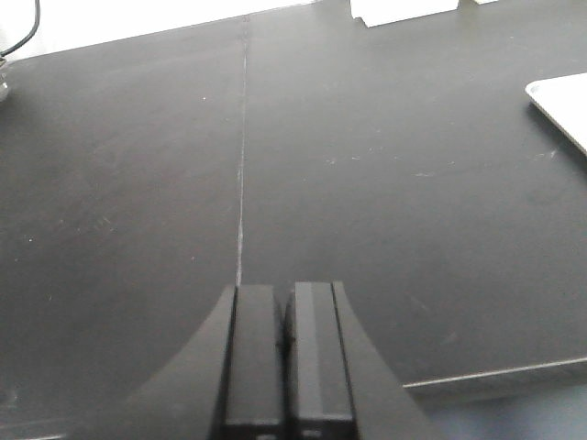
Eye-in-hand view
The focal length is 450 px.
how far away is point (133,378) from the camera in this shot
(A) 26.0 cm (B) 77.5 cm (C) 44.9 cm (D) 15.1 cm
A
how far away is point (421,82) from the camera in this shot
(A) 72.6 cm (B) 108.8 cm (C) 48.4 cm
C
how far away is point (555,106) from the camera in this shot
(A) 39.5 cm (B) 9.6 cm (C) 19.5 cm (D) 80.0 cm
A
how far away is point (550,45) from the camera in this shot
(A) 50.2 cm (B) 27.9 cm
A
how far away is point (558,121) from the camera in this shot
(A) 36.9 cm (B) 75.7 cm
A
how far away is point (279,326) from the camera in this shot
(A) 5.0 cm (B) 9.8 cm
B
